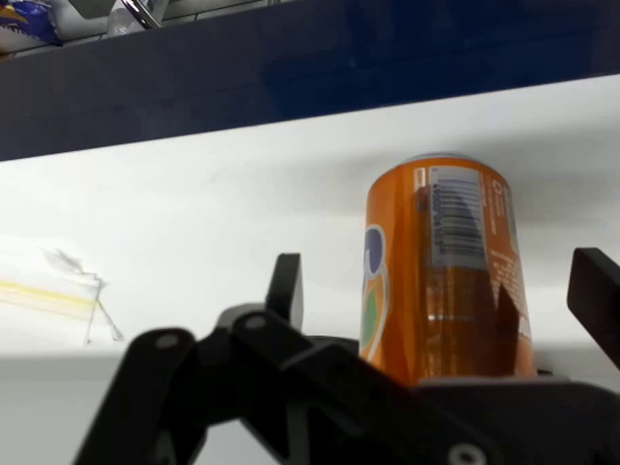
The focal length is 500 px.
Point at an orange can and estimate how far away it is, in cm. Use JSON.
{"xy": [414, 264], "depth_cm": 16.2}
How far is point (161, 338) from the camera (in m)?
0.11
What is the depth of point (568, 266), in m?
0.25
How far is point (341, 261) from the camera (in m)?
0.26
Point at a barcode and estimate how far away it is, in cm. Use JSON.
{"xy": [454, 190], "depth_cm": 17.3}
